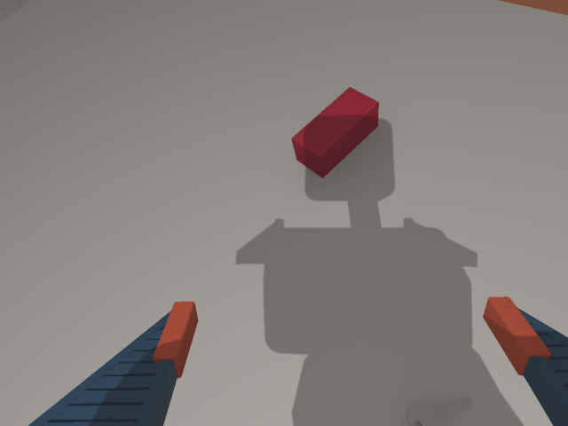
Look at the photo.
(1) teleop check: sideways distance from claw to point (193, 293)?
Solution: left: 0.086 meters
(2) Left or right of the gripper: point (514, 100)?
Solution: right
(3) Is point (105, 210) left or right of the gripper, and by how much?
Solution: left: 0.184 meters
(4) aim check on the block at pixel (335, 131), tolerance 0.01 meters
Yes or no?
Solution: no
